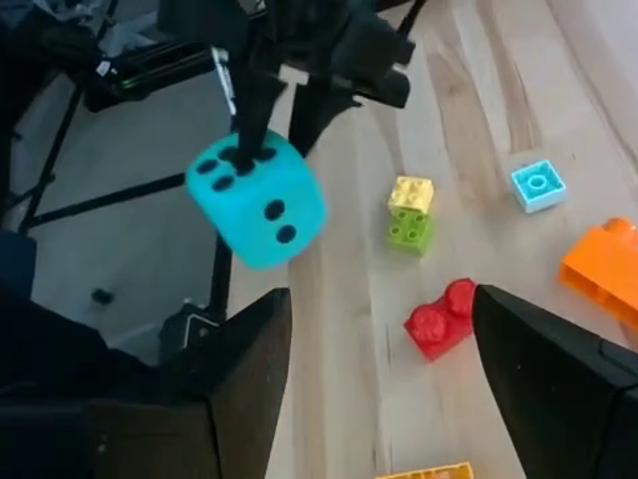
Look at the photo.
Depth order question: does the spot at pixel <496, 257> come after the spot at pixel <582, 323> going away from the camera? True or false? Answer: true
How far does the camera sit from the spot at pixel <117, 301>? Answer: ~64.2 in
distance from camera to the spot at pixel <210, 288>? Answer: ~17.4 in
